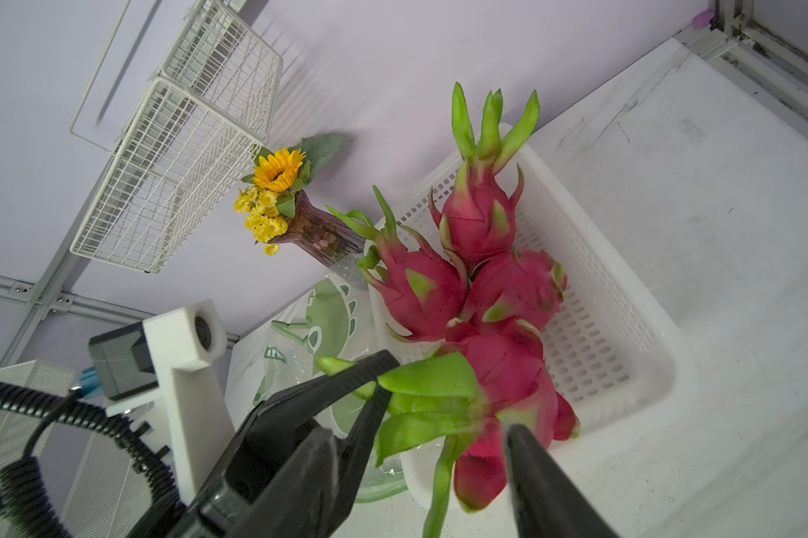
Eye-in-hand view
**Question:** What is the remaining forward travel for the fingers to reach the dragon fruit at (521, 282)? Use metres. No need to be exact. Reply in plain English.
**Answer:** The approach-axis offset between the TCP and the dragon fruit at (521, 282) is 0.22 m.

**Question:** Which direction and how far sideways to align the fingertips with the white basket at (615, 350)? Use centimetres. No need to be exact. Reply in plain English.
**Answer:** I need to move sideways to line up with the white basket at (615, 350), and the move is 20 cm to the right.

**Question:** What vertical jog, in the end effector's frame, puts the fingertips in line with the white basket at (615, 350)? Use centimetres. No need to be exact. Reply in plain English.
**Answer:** The up/down offset of the white basket at (615, 350) from the tool axis, in the gripper frame, is 13 cm down.

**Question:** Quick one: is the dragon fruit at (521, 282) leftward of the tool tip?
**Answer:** no

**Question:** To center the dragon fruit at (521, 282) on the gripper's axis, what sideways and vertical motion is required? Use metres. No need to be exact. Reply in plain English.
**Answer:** To center the dragon fruit at (521, 282) on the tool axis, the gripper moves 0.10 m to the right and 0.07 m down.

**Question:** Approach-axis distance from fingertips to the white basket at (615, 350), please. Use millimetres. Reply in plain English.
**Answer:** The white basket at (615, 350) lies ahead of the gripper tips, along the gripper axis, by 193 mm.

